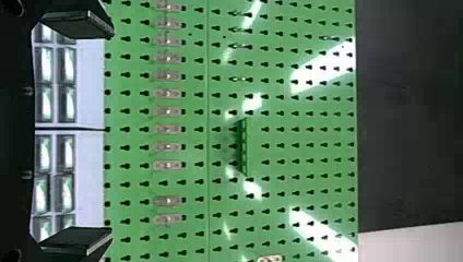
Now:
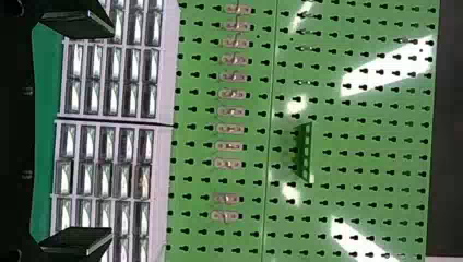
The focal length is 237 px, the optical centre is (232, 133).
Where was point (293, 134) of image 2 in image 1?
[231, 131]
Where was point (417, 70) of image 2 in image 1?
[340, 64]
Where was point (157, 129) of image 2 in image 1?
[78, 134]
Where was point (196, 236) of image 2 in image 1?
[138, 243]
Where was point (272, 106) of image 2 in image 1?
[209, 104]
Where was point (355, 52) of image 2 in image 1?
[285, 49]
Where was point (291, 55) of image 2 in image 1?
[224, 52]
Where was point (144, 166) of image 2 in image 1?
[65, 175]
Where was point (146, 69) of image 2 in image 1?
[61, 69]
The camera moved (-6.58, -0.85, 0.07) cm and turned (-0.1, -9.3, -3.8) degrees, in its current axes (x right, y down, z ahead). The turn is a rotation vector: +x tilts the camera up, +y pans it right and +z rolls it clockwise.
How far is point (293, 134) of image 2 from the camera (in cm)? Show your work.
Match in image 1: (231, 131)
Lens distortion: small
Corrected for the turn = (231, 131) rotated by (0.1, 9.3, 3.8) degrees = (270, 132)
Shift in x = 270 − 293 = -23 px
Pixels from centre = 270 − 232 = 38 px
Depth = (focal length × move right − pixels from centre × move ahead) / shift = (237 × (-6.58) − 38 × 0.07) / (-23) = (-1559.46 − 2.66) / (-23) = -1562.12 / (-23) = 67.9 cm
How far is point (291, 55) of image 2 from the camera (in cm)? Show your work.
Match in image 1: (224, 52)
Lens distortion: small
Corrected for the turn = (224, 52) rotated by (0.1, 9.3, 3.8) degrees = (268, 52)
Shift in x = 268 − 291 = -23 px
Pixels from centre = 268 − 232 = 36 px
Depth = (focal length × move right − pixels from centre × move ahead) / shift = (237 × (-6.58) − 36 × 0.07) / (-23) = (-1559.46 − 2.52) / (-23) = -1561.98 / (-23) = 67.9 cm
